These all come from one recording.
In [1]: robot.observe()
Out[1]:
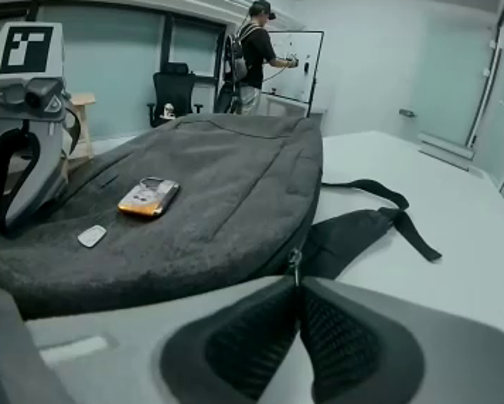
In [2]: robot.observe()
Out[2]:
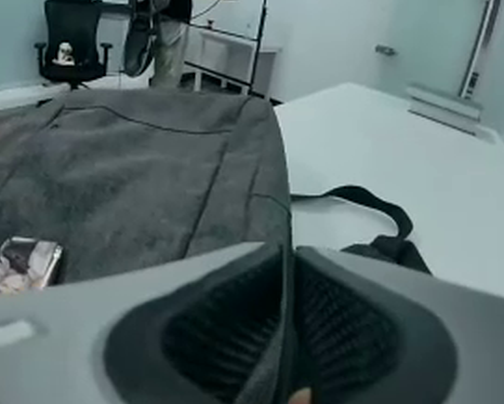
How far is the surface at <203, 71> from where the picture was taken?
I'd estimate 3.32 metres.
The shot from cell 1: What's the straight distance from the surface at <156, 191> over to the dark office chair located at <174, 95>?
Estimated: 2.85 metres.
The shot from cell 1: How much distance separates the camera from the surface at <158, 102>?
Somewhere near 2.53 metres.
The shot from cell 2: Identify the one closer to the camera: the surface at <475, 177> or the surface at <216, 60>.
Going with the surface at <475, 177>.
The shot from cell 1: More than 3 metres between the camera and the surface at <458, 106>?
No.
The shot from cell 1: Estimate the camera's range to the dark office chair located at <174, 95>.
The depth is 2.57 metres.
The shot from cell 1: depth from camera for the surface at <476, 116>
Maybe 1.43 metres.
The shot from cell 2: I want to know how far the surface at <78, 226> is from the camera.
About 0.21 metres.
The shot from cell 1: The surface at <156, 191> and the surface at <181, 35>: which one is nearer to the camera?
Should be the surface at <156, 191>.
